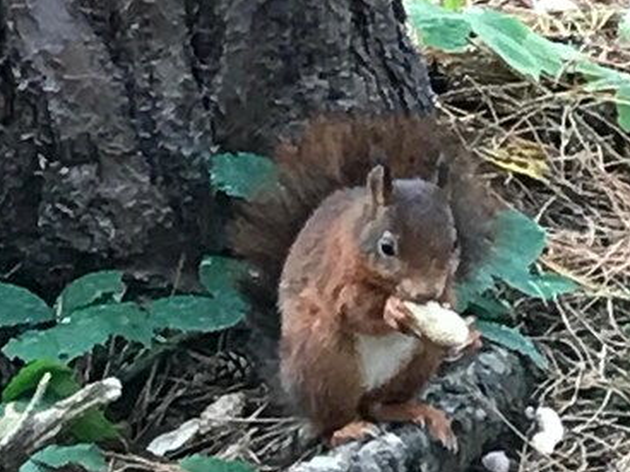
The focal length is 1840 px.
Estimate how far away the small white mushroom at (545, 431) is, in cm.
259.0
